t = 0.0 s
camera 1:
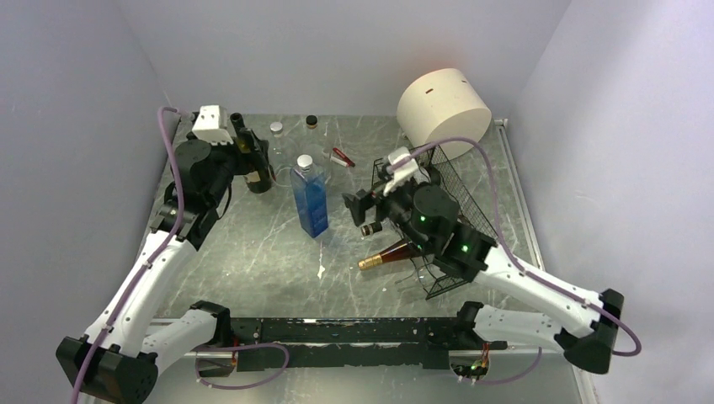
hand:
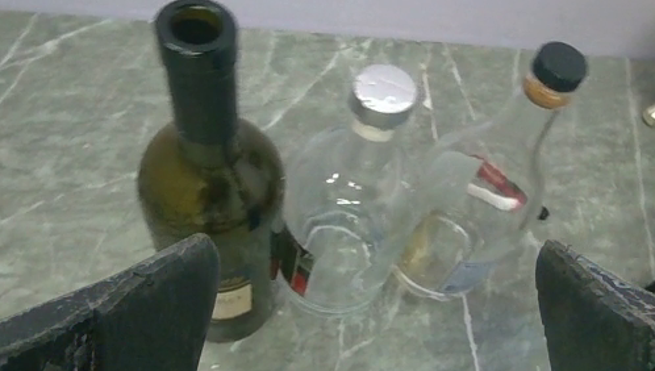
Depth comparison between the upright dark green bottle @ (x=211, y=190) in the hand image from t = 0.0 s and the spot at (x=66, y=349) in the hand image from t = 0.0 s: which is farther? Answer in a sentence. Given the upright dark green bottle @ (x=211, y=190) in the hand image from t = 0.0 s and the spot at (x=66, y=349) in the hand image from t = 0.0 s, the farther one from the lens is the upright dark green bottle @ (x=211, y=190) in the hand image from t = 0.0 s.
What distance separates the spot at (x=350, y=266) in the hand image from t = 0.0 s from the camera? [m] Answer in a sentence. The camera is separated from the spot at (x=350, y=266) in the hand image from t = 0.0 s by 0.380 m.
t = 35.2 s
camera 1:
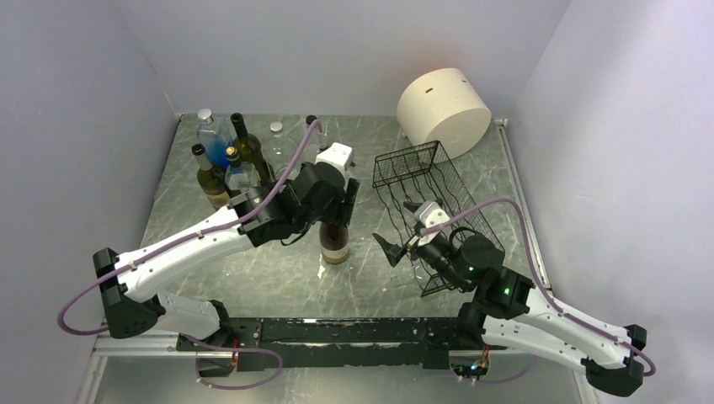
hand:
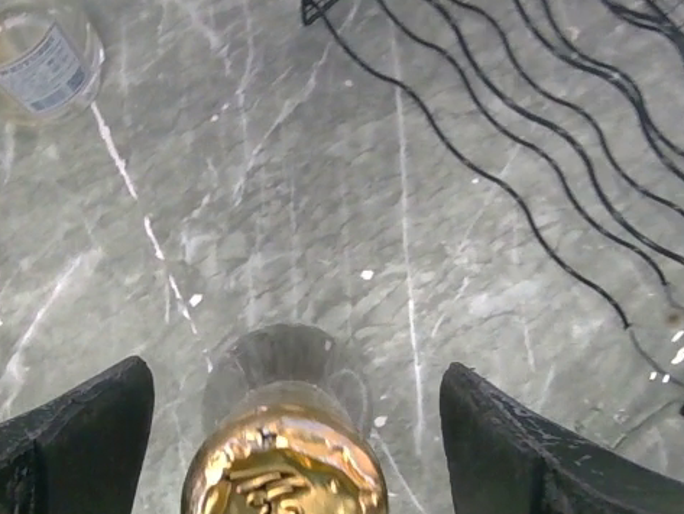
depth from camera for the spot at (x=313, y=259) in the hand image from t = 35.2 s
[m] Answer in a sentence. The spot at (x=313, y=259) in the hand image from t = 35.2 s has a depth from the camera of 0.410 m.
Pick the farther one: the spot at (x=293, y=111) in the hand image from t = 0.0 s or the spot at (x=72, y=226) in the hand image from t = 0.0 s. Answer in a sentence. Between the spot at (x=293, y=111) in the hand image from t = 0.0 s and the spot at (x=72, y=226) in the hand image from t = 0.0 s, the greater distance from the camera belongs to the spot at (x=293, y=111) in the hand image from t = 0.0 s.
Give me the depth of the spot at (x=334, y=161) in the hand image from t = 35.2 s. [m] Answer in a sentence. The distance from the camera to the spot at (x=334, y=161) in the hand image from t = 35.2 s is 0.422 m.
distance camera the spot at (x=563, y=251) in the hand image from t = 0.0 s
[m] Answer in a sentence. The distance between the camera and the spot at (x=563, y=251) in the hand image from t = 0.0 s comes out to 0.124 m.
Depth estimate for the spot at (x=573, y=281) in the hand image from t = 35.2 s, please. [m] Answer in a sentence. The camera is separated from the spot at (x=573, y=281) in the hand image from t = 35.2 s by 0.422 m.
